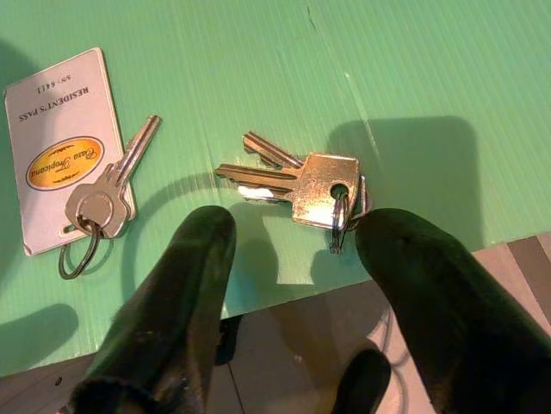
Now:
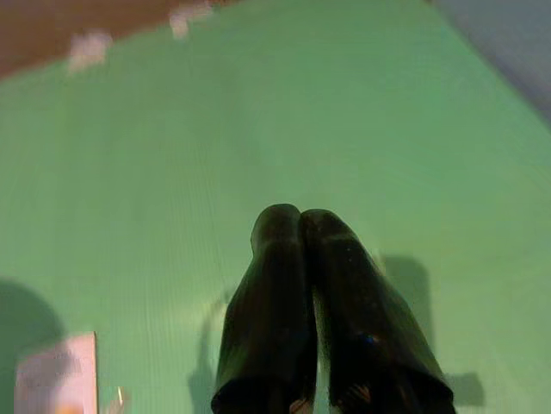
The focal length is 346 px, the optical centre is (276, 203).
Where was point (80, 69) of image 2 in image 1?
out of view
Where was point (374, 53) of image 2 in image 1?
out of view
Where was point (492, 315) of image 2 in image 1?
out of view
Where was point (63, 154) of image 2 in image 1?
out of view
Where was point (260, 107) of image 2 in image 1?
out of view
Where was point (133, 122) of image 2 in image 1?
out of view
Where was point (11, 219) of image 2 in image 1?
out of view
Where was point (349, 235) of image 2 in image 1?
on the gripper
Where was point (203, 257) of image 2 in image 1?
out of view
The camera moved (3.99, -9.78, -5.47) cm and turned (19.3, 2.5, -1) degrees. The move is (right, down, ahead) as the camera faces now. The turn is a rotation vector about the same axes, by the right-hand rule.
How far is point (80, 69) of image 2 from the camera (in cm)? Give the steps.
Same point in image 1: out of view, so can't triangulate
Depth: about 37.3 cm
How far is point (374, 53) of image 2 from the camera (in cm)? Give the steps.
Same point in image 1: out of view, so can't triangulate
Depth: about 29.1 cm
